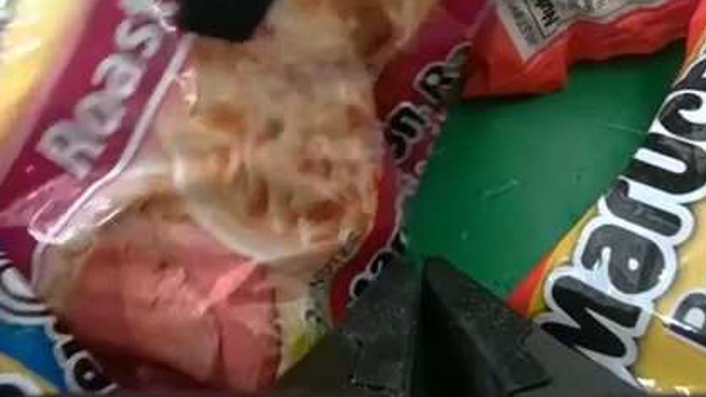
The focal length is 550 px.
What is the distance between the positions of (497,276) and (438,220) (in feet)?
0.058

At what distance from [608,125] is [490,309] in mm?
69

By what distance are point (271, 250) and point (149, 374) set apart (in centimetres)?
2.8

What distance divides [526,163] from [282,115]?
0.201ft

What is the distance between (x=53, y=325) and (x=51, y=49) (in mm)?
41

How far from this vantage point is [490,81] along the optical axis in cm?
12.7

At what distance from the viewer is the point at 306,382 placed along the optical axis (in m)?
0.061

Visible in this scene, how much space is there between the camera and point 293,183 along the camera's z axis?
0.294 ft

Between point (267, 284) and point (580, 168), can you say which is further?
point (580, 168)

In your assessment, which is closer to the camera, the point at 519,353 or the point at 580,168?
the point at 519,353

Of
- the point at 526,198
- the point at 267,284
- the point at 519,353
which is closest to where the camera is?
the point at 519,353

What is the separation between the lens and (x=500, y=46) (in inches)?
4.80

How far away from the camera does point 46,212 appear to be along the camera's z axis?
0.084 metres

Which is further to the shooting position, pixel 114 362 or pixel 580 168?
pixel 580 168

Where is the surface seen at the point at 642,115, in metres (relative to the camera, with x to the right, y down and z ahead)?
(0.068, -0.019, 0.125)

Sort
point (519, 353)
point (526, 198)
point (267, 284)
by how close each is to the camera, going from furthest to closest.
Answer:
1. point (526, 198)
2. point (267, 284)
3. point (519, 353)

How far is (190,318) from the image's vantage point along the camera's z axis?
8.4 cm

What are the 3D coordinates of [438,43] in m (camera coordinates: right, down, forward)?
(0.016, -0.030, 0.104)

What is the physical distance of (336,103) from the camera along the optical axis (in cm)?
9.4

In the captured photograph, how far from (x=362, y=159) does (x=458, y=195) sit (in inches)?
1.38

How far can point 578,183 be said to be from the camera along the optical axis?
0.119m

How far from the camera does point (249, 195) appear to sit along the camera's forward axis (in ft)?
0.286

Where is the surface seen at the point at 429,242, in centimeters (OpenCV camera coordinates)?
(1.7, 0.9, 11.7)
